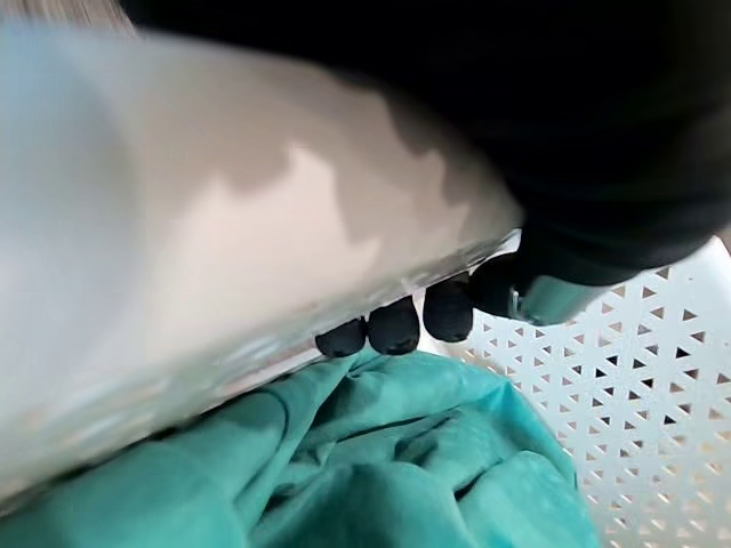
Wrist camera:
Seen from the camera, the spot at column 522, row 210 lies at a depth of 8 cm.
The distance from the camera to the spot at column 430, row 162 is 6 cm.
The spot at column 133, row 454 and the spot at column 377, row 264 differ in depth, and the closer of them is the spot at column 377, row 264.
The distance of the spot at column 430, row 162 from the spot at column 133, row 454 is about 10 cm.
